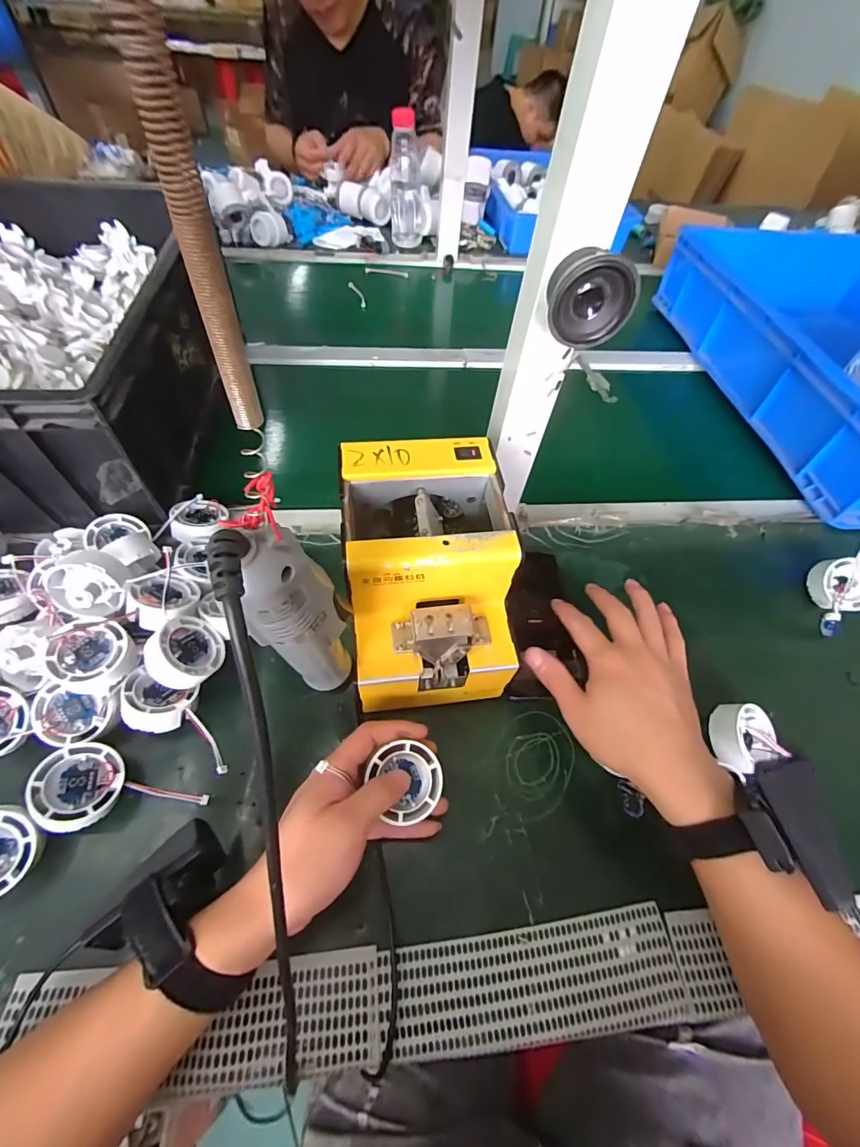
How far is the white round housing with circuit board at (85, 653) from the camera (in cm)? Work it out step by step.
Endpoints: (44, 657), (138, 657)
True size ≈ 7.4 cm
Size in the image = 138 − 44 = 94 px
Focal length ≈ 440 px
Distance from the camera = focal length × true size / size in the image = 440 × 7.4 / 94 = 34.6 cm
